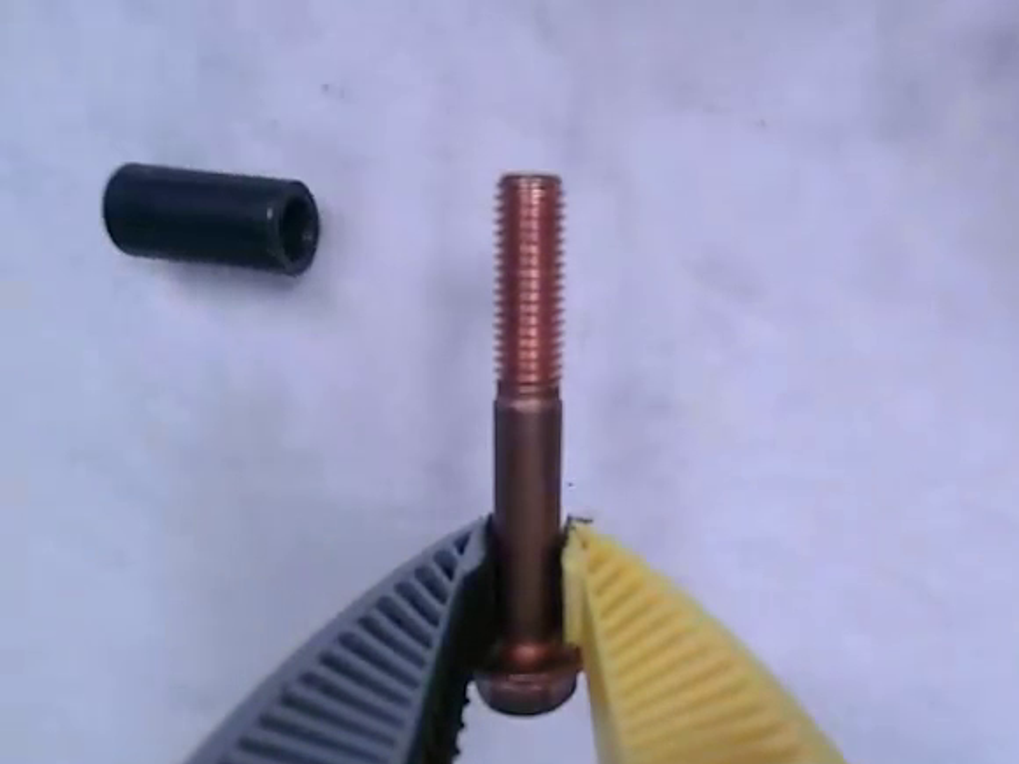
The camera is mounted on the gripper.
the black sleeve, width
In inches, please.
About 0.7 inches.
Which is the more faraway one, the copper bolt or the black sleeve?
The black sleeve.
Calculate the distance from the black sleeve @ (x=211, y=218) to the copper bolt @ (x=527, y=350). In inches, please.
About 2.9 inches.
